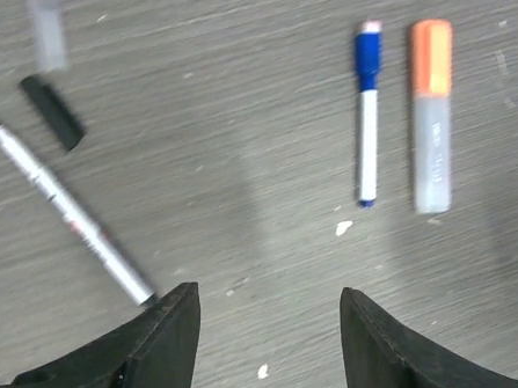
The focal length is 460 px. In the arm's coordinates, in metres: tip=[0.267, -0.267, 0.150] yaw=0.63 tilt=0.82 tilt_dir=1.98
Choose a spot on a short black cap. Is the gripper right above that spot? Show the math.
Short black cap: at (41, 95)
Spot straight below the gripper: (221, 251)
Offset right in the picture ≈ -0.097 m
Offset up in the picture ≈ 0.086 m
Picture right, in the arm's axes = (cos(yaw), sin(yaw)) = (cos(0.63), sin(0.63)) = (0.808, 0.589)
Picture up, in the arm's axes = (-sin(yaw), cos(yaw)) = (-0.589, 0.808)
Move = offset right * picture right + offset up * picture up = -0.097 * (0.808, 0.589) + 0.086 * (-0.589, 0.808) = (-0.129, 0.012) m
Target = tip + move = (0.267, -0.267) + (-0.129, 0.012) = (0.138, -0.255) m
Length of the move = sqrt((-0.129)^2 + 0.012^2) = 0.130 m
Lined up (within 0.02 m)? 0.130 >= 0.02, so no
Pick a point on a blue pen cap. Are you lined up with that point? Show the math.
Blue pen cap: at (371, 31)
Spot straight below the gripper: (221, 251)
Offset right in the picture ≈ 0.085 m
Offset up in the picture ≈ 0.131 m
Picture right, in the arm's axes = (cos(yaw), sin(yaw)) = (cos(0.63), sin(0.63)) = (0.808, 0.589)
Picture up, in the arm's axes = (-sin(yaw), cos(yaw)) = (-0.589, 0.808)
Move = offset right * picture right + offset up * picture up = 0.085 * (0.808, 0.589) + 0.131 * (-0.589, 0.808) = (-0.008, 0.156) m
Target = tip + move = (0.267, -0.267) + (-0.008, 0.156) = (0.259, -0.111) m
Length of the move = sqrt((-0.008)^2 + 0.156^2) = 0.156 m
Lined up (within 0.02 m)? 0.156 >= 0.02, so no
